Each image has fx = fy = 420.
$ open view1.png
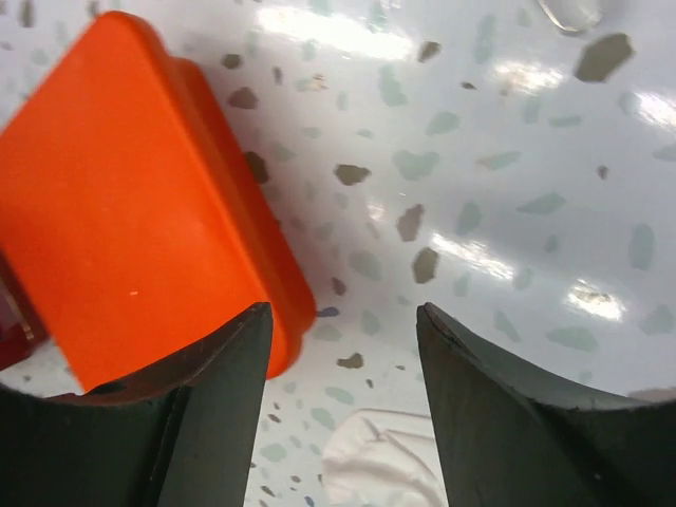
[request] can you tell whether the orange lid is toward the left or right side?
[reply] left
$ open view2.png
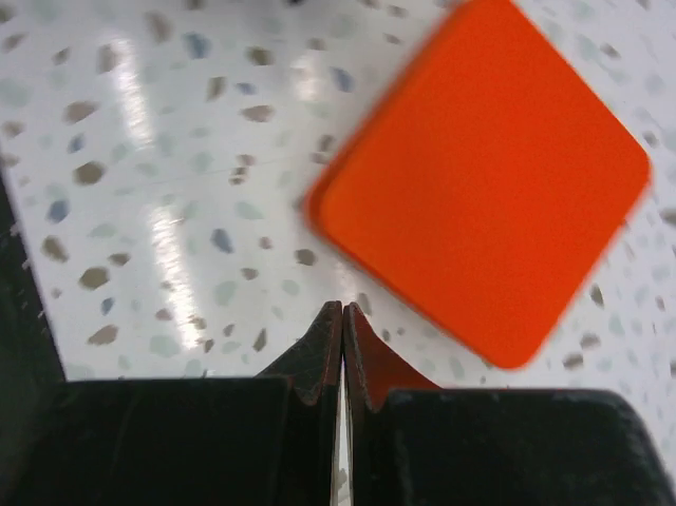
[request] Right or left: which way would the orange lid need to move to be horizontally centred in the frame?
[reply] left
